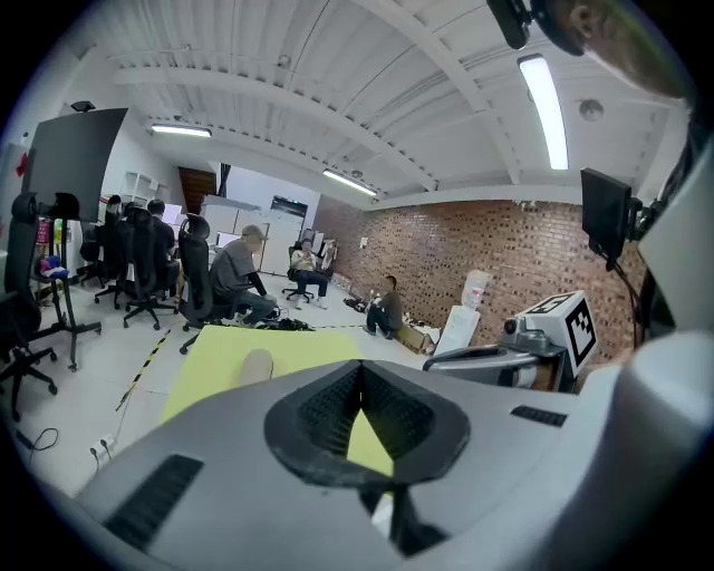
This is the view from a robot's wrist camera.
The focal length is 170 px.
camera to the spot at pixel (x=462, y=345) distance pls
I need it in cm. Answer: Around 188.1 cm.
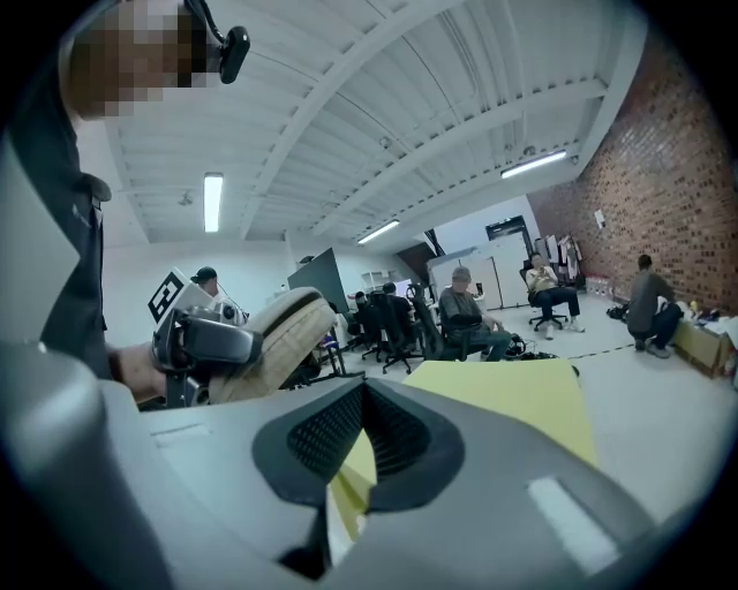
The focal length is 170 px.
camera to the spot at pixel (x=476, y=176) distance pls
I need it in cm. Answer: Around 272.1 cm.
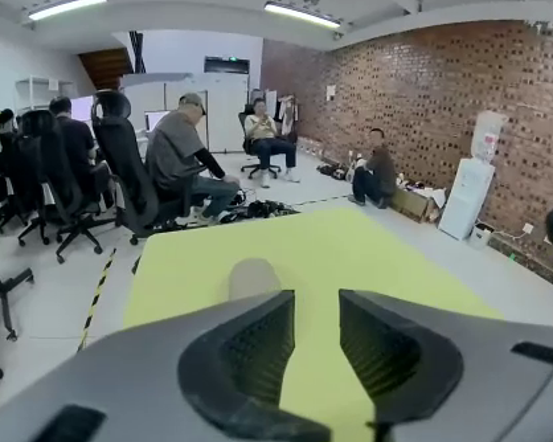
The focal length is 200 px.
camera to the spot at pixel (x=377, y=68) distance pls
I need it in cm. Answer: Around 233.3 cm.
